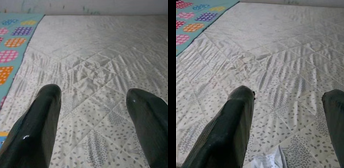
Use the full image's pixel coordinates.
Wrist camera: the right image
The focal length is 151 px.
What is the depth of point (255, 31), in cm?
92.3
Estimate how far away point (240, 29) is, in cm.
94.1
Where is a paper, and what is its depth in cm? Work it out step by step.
Position in the image: (267, 167)
Opposite edges: (251, 161), (285, 161)
Apparent size = 285 - 251 = 34 px
Actual size: about 9.0 cm
Depth = focal length * actual size / apparent size = 151 * 9.0 / 34 = 40.0 cm
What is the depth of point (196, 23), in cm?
100.3
